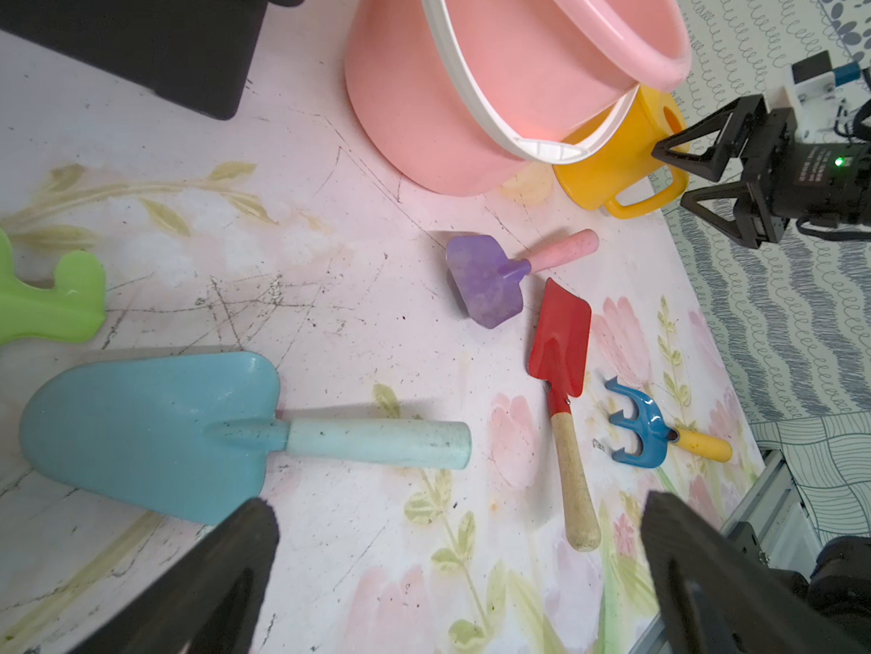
Operator: Operator check: the pink bucket @ 565,30 left or right of TCP? Tell me briefly.
Robot: Right, no doubt.
Operator: Operator check: the purple scoop @ 488,274 left or right of TCP? Tell me briefly.
Robot: Right, no doubt.
Operator: up or down, gripper frame, gripper line to the pink bucket @ 565,30, how far
Give it in millimeters. Answer in a sentence.
Robot: That's 111 mm up, gripper frame.
Operator: Given the gripper's current pointing direction, how far ahead of the fingertips is the purple scoop @ 488,274 in millimeters? Tell me briefly.
Robot: Something like 244 mm.
